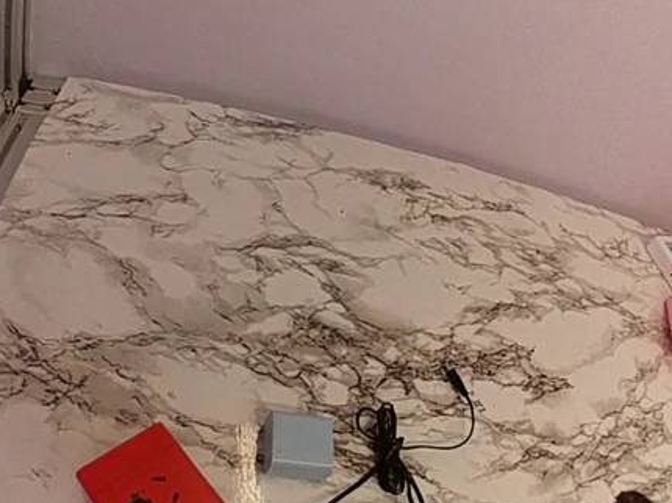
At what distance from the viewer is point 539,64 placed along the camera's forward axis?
581 mm

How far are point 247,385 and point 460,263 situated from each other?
0.274 m

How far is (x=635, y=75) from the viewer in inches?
23.34

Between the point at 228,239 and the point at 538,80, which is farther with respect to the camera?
the point at 538,80

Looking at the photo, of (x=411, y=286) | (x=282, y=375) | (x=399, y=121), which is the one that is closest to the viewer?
(x=282, y=375)

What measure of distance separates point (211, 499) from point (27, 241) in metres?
0.260

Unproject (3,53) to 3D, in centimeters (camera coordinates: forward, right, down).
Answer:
(47.1, -36.3, -21.2)

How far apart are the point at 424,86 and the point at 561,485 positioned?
45.6cm

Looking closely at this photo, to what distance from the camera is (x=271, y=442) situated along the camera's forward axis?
0.326m

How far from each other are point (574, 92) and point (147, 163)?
0.517m

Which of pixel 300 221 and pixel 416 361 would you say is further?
pixel 300 221

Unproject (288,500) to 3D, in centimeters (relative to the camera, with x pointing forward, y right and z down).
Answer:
(32.5, -3.4, 16.5)

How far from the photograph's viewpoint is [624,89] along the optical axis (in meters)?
0.609

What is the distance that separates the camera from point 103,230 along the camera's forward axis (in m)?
0.415

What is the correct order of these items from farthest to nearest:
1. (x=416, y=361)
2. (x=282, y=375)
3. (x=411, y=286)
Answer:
(x=411, y=286) → (x=416, y=361) → (x=282, y=375)

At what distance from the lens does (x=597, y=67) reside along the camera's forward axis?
585 mm

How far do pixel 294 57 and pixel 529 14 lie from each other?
0.885ft

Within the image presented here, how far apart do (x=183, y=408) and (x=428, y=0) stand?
18.10 inches

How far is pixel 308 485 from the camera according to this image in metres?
0.338

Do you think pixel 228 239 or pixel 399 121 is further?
pixel 399 121

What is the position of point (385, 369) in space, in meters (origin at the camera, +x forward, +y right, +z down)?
(0.423, 0.040, 0.096)

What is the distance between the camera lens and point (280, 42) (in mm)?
543

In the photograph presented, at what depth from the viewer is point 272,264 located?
45.5 cm
